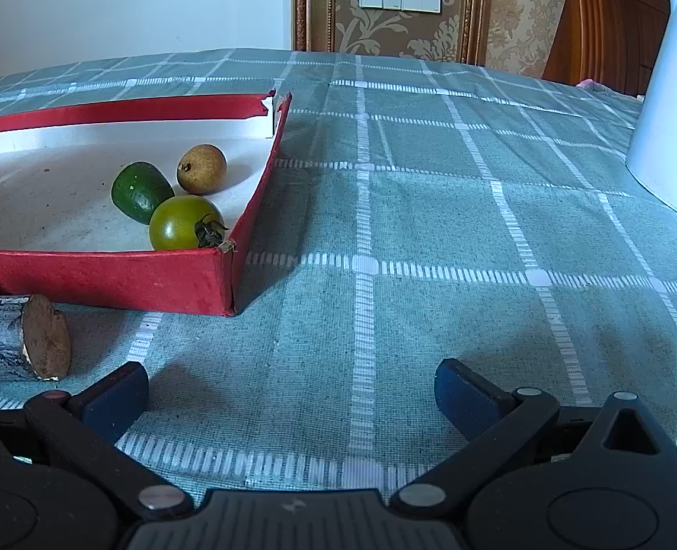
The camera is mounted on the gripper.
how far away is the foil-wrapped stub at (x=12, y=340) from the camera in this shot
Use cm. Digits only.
12.1
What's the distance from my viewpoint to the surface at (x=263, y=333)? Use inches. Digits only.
6.9
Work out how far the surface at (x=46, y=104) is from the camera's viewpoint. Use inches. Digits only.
16.1
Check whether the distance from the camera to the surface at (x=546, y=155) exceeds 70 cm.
No
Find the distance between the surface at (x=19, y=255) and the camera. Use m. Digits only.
0.149
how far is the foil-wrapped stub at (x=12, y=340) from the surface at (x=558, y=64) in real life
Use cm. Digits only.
113.7
